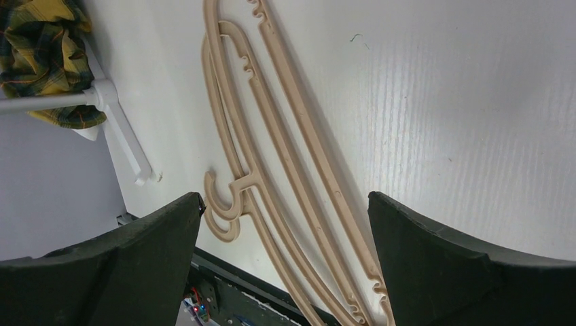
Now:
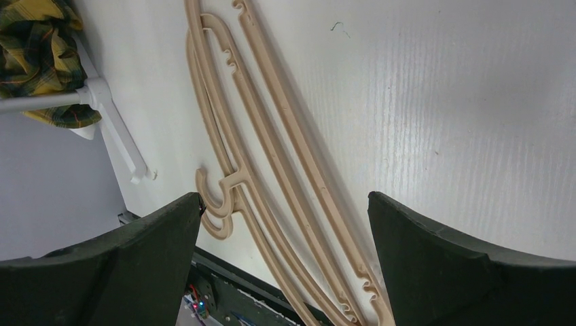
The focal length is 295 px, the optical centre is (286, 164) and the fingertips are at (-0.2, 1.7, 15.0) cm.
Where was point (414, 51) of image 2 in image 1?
[430, 63]
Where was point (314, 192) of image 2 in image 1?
[328, 196]
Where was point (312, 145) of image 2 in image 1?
[326, 150]
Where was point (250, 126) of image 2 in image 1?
[264, 131]
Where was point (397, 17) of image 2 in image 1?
[415, 32]
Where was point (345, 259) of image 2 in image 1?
[356, 262]
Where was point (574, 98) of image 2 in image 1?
out of view
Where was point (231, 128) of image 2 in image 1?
[244, 132]
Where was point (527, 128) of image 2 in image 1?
[537, 137]
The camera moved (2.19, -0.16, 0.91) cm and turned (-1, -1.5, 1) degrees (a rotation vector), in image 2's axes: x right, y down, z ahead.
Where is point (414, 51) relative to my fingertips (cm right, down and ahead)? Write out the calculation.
In image 1: (430, 63)
Lens distortion: small
Without the rotation = (430, 63) rotated by (1, 1.5, -1) degrees = (439, 53)
Disparity in x = 439 − 414 = 25 px
Pixels from centre = 439 − 286 = 153 px
Depth = (focal length × move right − pixels from centre × move ahead) ÷ disparity = (295 × 2.19 − 153 × 0.91) ÷ 25 = (646.05 − 139.23) ÷ 25 = 506.82 ÷ 25 = 20.3 cm
Right of the camera = (x − centre x) × depth ÷ focal length = (414 − 286) × 20.3 ÷ 295 = 8.8 cm
Down from the camera = (y − centre y) × depth ÷ focal length = (51 − 164) × 20.3 ÷ 295 = -7.8 cm
Offset = (right, down, depth) − fingertips = (8.8, -7.8, 20.3) − (-0.2, 1.7, 15.0) = (9.0, -9.5, 5.3) cm
Between the fingers? no
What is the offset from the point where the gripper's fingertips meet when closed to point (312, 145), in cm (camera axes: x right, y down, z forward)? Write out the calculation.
In image 1: (326, 150)
Lens distortion: small
Without the rotation = (326, 150) rotated by (1, 1.5, -1) degrees = (334, 144)
Disparity in x = 334 − 312 = 22 px
Pixels from centre = 334 − 286 = 48 px
Depth = (focal length × move right − pixels from centre × move ahead) ÷ disparity = (295 × 2.19 − 48 × 0.91) ÷ 22 = (646.05 − 43.68) ÷ 22 = 602.37 ÷ 22 = 27.4 cm
Right of the camera = (x − centre x) × depth ÷ focal length = (312 − 286) × 27.4 ÷ 295 = 2.4 cm
Down from the camera = (y − centre y) × depth ÷ focal length = (145 − 164) × 27.4 ÷ 295 = -1.8 cm
Offset = (right, down, depth) − fingertips = (2.4, -1.8, 27.4) − (-0.2, 1.7, 15.0) = (2.6, -3.5, 12.4) cm
Between the fingers? no
